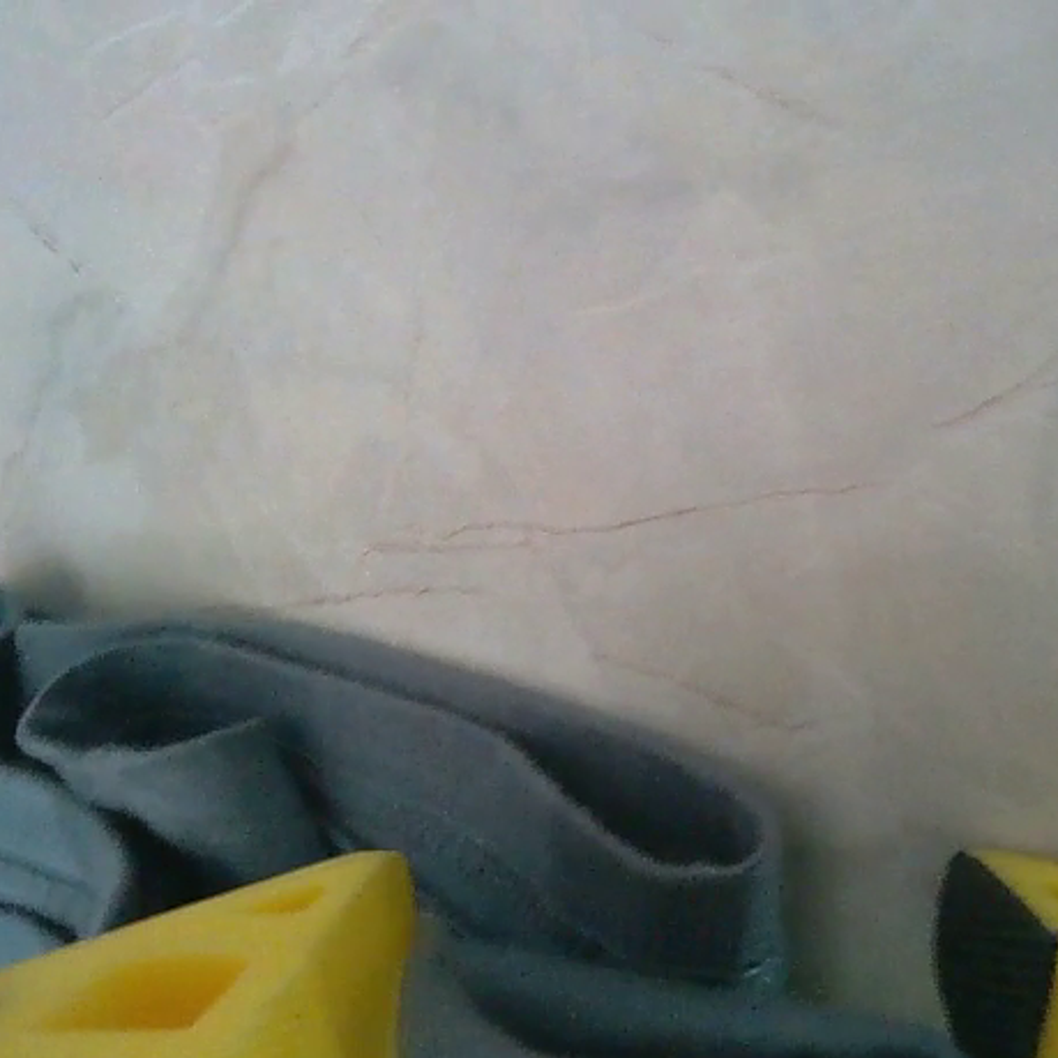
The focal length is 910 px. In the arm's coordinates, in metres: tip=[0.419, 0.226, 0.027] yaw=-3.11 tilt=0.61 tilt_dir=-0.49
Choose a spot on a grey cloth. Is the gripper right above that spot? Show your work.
Grey cloth: pixel (137, 771)
Spot straight below the gripper: (683, 895)
Offset right in the picture ≈ -0.078 m
Offset up in the picture ≈ 0.002 m
Picture right, in the arm's axes = (cos(yaw), sin(yaw)) = (cos(-3.11), sin(-3.11)) = (-1.000, -0.032)
Picture up, in the arm's axes = (-sin(yaw), cos(yaw)) = (0.032, -1.000)
Move = offset right × picture right + offset up × picture up = -0.078 × (-1.000, -0.032) + 0.002 × (0.032, -1.000) = (0.078, 0.000) m
Target = tip + move = (0.419, 0.226) + (0.078, 0.000) = (0.497, 0.226) m
Distance to move = √(0.078² + 0.000²) = 0.078 m
Lined up (within 0.02 m)? 0.078 ≥ 0.02, so no
